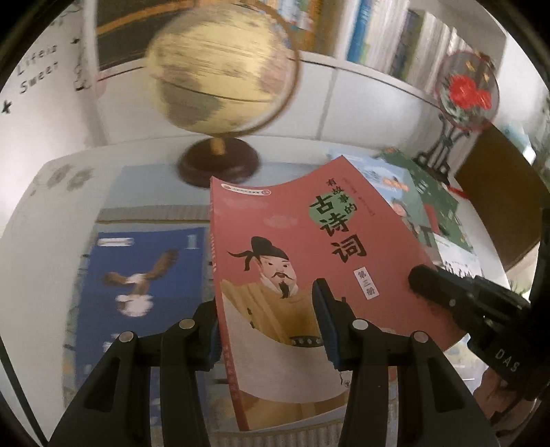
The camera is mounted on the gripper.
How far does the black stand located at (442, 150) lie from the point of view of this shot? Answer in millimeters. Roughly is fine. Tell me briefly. Somewhere near 375 millimeters.
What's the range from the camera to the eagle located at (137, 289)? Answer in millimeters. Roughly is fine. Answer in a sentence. The camera is 188 millimeters from the eagle located at (137, 289).
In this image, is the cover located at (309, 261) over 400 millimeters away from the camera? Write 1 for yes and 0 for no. 0
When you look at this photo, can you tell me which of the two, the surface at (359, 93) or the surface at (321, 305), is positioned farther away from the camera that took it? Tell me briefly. The surface at (359, 93), by depth.
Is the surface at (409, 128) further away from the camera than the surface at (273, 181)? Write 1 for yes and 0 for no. 1
